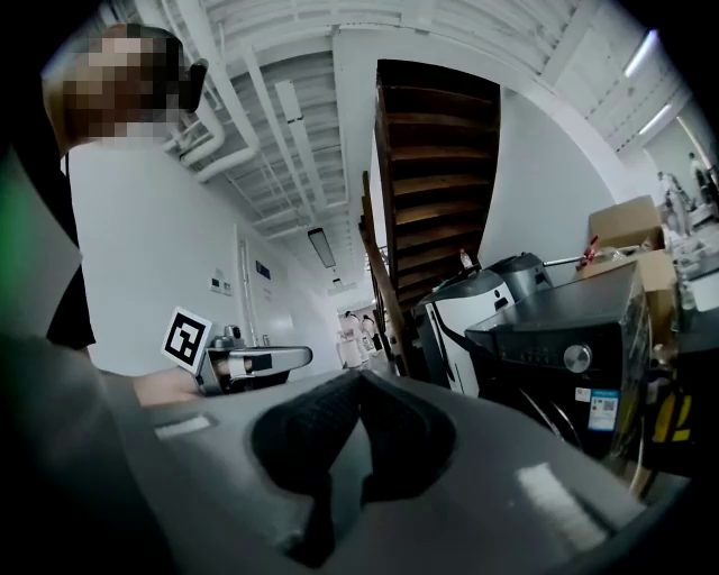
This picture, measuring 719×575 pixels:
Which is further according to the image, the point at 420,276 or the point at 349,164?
the point at 420,276

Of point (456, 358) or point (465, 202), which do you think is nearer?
point (456, 358)

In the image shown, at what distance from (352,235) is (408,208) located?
1.498m

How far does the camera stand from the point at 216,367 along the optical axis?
166 mm

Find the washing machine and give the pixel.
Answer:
(569,343)

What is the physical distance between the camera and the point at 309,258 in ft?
10.826

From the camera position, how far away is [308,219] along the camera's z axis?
197.7 cm

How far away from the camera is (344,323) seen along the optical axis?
447.7 cm

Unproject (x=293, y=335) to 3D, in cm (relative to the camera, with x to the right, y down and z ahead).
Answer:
(-78.6, 58.0, 191.2)

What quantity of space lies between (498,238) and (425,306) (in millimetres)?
1427

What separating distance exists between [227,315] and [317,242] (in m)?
1.597

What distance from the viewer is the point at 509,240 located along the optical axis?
4.917 feet

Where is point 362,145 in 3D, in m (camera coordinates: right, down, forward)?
(0.023, -1.198, 1.192)

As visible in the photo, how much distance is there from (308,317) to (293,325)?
0.681m

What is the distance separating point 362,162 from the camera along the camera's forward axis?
1.371 meters

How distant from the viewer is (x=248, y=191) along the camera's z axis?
4.747 ft

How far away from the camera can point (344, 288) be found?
445.8 centimetres
